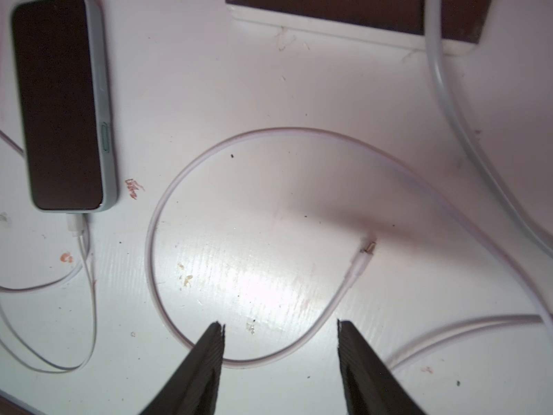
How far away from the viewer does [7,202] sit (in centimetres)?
21.0

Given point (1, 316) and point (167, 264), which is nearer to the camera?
point (167, 264)

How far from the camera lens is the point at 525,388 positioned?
0.15m

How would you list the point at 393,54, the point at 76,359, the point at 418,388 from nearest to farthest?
the point at 393,54 → the point at 418,388 → the point at 76,359

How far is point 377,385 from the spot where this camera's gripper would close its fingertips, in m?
0.04

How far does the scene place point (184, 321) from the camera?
0.618 feet

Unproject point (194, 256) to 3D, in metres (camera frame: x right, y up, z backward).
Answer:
(-0.063, -0.035, -0.179)

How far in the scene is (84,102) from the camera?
170 mm

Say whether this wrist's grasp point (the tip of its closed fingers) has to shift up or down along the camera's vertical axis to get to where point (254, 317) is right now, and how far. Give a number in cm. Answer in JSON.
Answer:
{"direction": "down", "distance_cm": 2.8}

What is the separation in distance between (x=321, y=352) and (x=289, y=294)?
0.05m

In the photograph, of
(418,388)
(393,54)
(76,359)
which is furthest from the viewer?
(76,359)

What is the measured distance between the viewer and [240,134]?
0.529 ft

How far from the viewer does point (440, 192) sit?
5.60 inches

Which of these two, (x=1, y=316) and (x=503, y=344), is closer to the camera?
(x=503, y=344)

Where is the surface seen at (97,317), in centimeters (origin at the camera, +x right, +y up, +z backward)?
(-15.6, -9.0, -20.5)

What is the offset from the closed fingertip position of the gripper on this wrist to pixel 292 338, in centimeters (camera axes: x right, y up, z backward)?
(1.1, -4.0, -7.6)

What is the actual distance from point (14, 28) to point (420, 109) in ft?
0.98

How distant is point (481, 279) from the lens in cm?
14.4

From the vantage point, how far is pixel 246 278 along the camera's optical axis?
17.3 centimetres

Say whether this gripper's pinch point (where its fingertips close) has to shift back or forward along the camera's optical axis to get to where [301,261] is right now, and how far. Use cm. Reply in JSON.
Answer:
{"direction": "forward", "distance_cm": 6.8}

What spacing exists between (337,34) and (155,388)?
287 mm

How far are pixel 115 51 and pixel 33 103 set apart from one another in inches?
2.97

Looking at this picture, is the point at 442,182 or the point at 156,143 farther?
the point at 156,143

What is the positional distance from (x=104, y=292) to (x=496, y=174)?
0.29 metres

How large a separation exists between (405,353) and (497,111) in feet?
0.49

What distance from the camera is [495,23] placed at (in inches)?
4.95

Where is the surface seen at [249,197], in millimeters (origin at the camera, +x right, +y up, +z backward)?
(-20, 7, -165)
